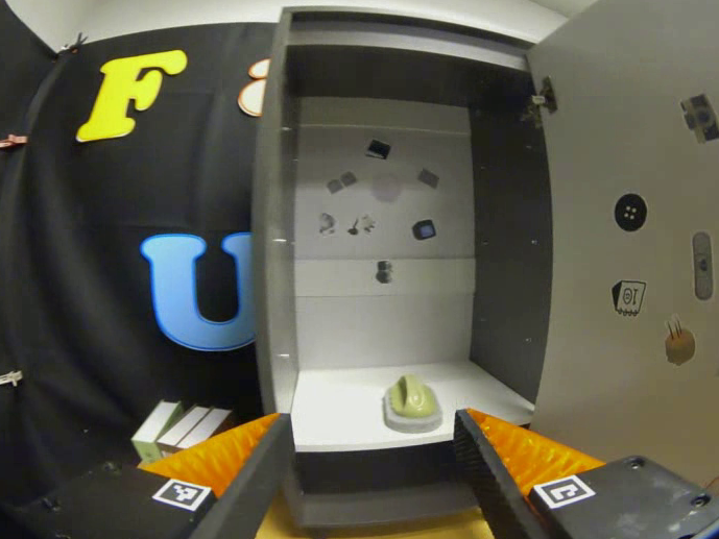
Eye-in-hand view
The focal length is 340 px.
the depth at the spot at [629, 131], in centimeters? ~23.5 cm
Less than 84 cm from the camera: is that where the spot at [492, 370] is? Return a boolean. true
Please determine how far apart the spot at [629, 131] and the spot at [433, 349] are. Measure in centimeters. ~58.3 cm
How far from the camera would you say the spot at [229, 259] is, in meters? ~0.730 m
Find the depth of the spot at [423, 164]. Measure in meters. ~0.670 m
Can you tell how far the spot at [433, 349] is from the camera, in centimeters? ~67.9 cm
